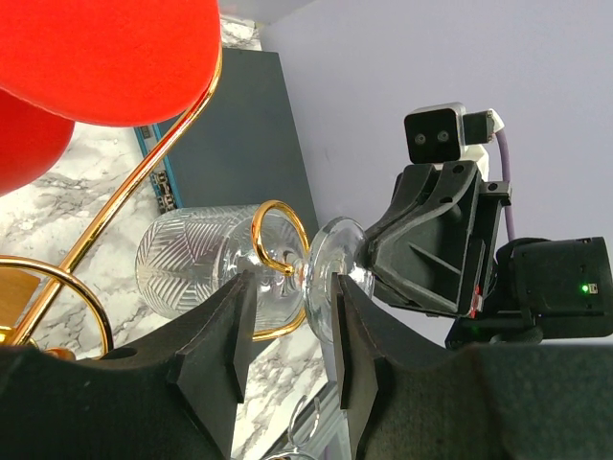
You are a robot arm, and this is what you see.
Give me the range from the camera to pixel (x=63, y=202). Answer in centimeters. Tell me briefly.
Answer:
Estimated at 38.9 cm.
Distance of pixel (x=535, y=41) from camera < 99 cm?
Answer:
Yep
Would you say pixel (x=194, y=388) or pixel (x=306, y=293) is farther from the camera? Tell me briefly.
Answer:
It's pixel (x=306, y=293).
